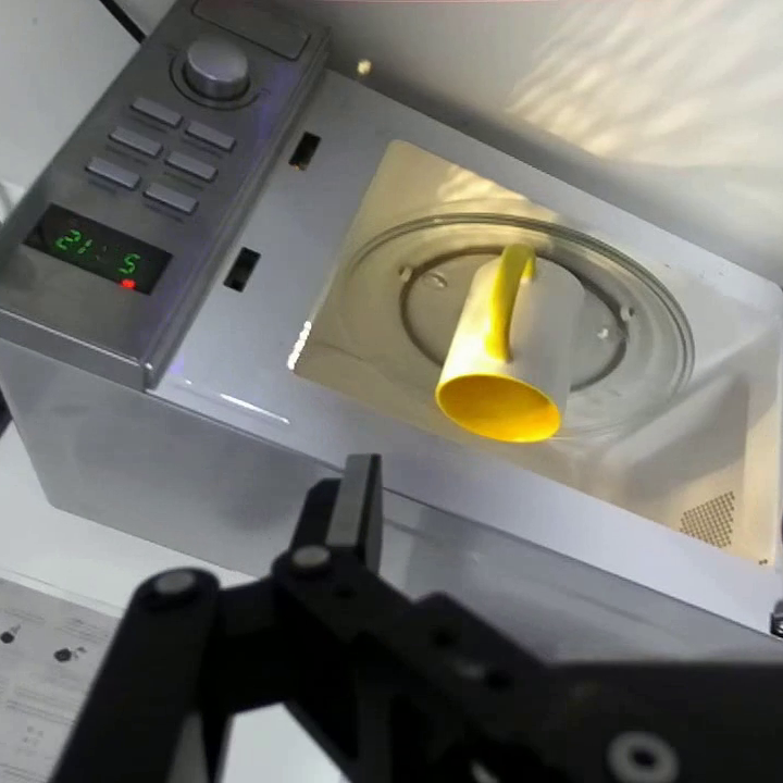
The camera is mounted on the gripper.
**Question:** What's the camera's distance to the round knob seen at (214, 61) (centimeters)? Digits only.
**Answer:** 36.8

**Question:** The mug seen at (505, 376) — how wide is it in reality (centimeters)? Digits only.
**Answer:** 7.3

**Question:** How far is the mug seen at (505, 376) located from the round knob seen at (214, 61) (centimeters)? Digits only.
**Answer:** 22.4

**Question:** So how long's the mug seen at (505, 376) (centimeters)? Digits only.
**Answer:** 12.2

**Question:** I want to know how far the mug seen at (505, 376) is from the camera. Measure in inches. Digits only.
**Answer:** 16.9

